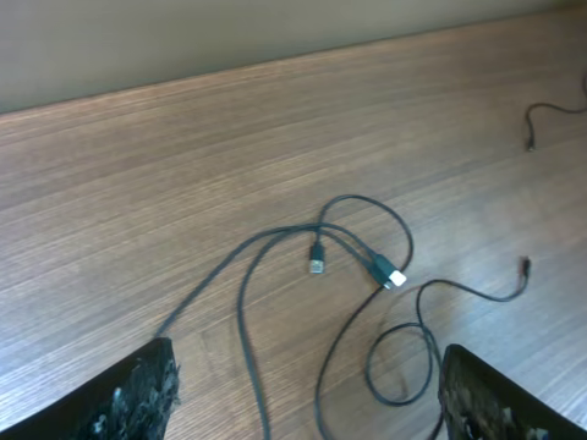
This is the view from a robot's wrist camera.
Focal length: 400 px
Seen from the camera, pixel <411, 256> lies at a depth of 45.8 centimetres.
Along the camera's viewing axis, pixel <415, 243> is 46.6 centimetres out.
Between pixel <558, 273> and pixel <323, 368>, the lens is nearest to pixel <323, 368>.
